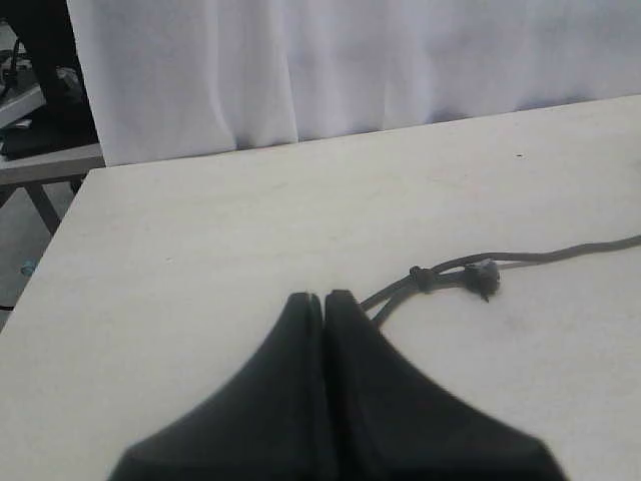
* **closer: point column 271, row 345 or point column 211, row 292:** point column 271, row 345
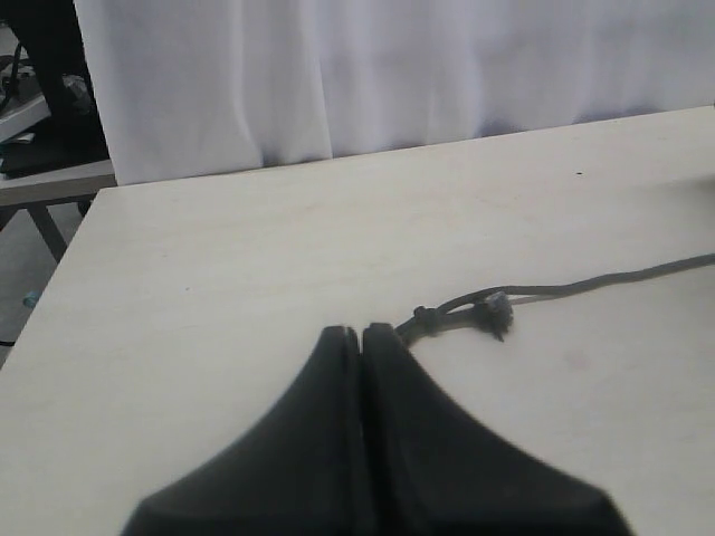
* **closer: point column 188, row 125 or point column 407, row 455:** point column 407, row 455
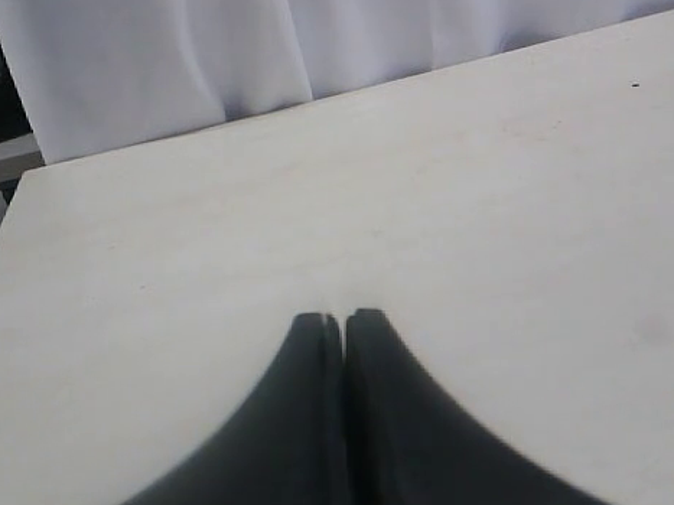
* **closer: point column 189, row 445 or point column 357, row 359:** point column 357, row 359
